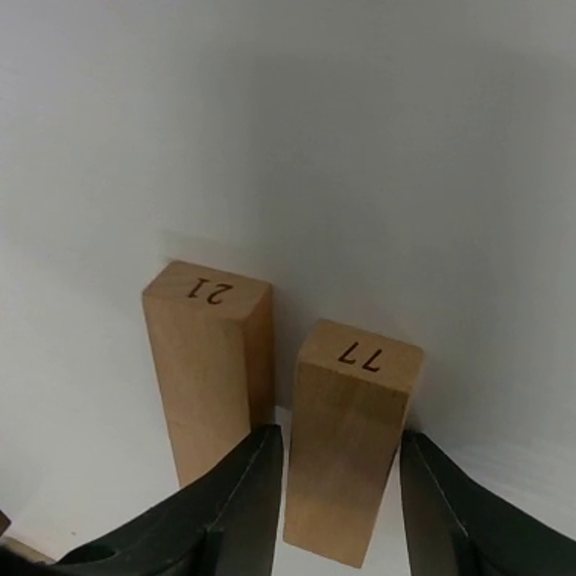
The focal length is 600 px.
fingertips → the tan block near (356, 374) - 35 millimetres
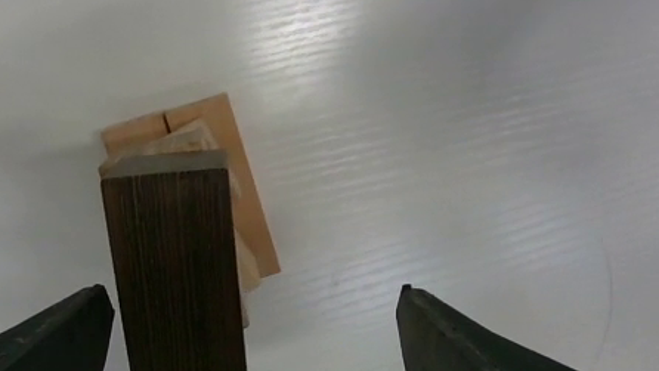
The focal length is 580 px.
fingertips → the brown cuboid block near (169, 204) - 34 millimetres
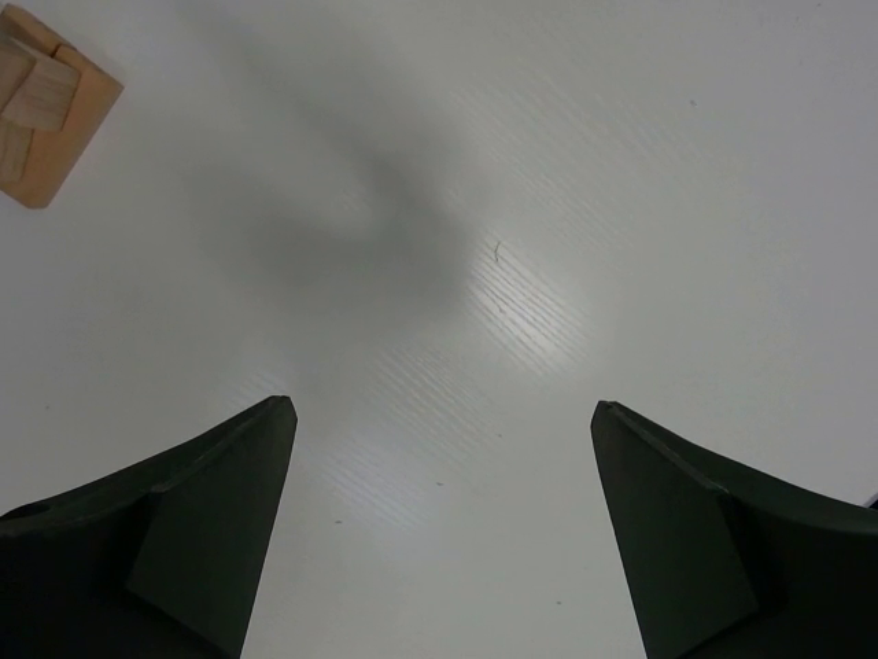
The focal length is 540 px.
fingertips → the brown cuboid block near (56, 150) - 239 millimetres
